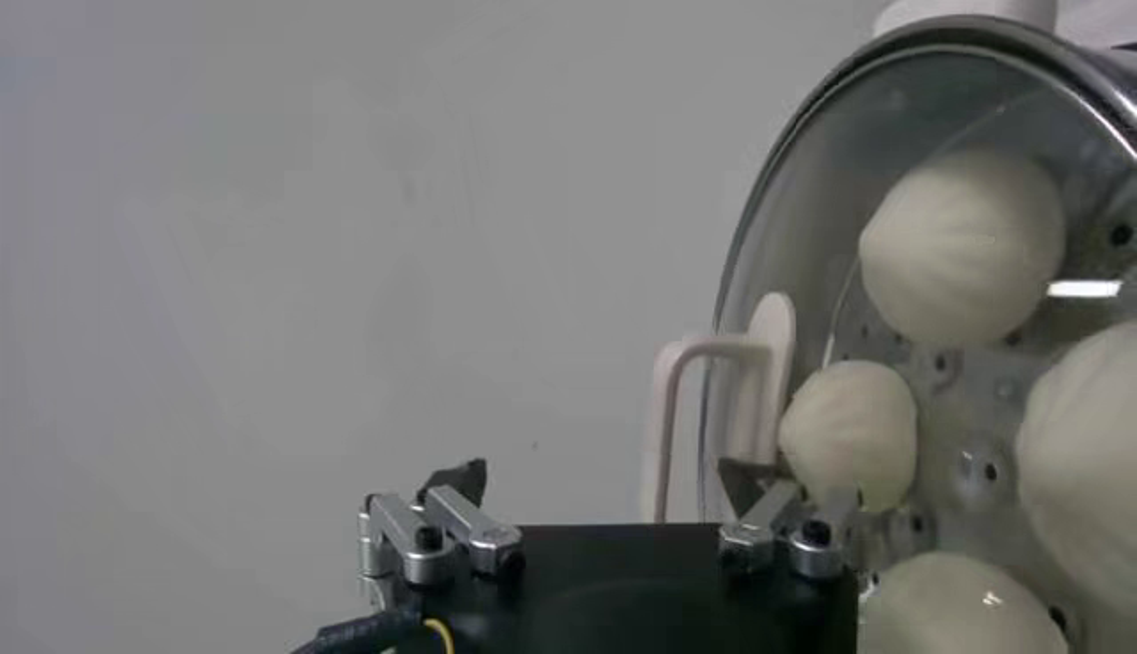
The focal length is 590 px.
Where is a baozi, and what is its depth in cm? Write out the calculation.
Position in the image: (962, 246)
Edges: (887, 193), (1039, 298)
Apparent size = sqrt((1039 - 887)^2 + (298 - 193)^2) = 185 px
True size ≈ 6.4 cm
Distance = focal length * true size / apparent size = 590 * 6.4 / 185 = 20.4 cm
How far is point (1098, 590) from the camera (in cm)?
14.0
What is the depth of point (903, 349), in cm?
28.1
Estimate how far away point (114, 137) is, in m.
0.51
